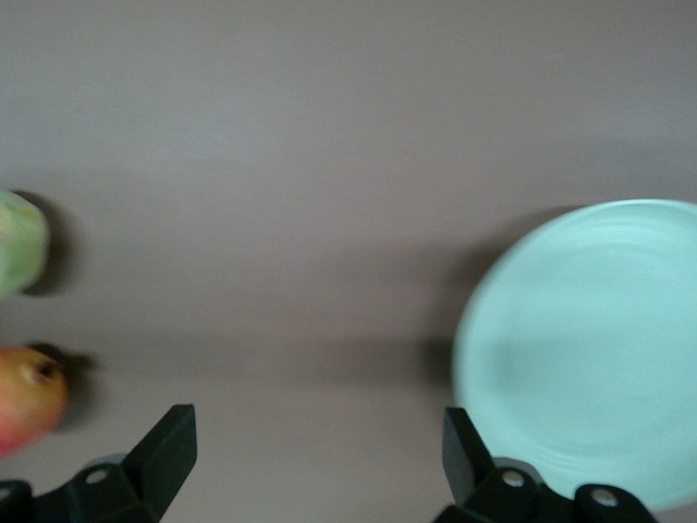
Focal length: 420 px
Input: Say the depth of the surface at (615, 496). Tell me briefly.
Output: Estimated at 94 millimeters.
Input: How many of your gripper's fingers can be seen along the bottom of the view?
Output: Two fingers
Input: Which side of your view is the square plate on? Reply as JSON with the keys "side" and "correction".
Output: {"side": "right", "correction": "The plate is round, not square."}
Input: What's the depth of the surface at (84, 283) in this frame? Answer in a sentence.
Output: It's about 329 millimeters away.
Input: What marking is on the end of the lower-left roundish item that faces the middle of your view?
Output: It has a small dark brown spot on that end.
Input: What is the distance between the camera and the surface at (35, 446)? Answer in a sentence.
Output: The surface at (35, 446) sits about 354 millimeters away.
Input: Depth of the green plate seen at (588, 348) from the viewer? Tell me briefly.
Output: 306 millimeters.
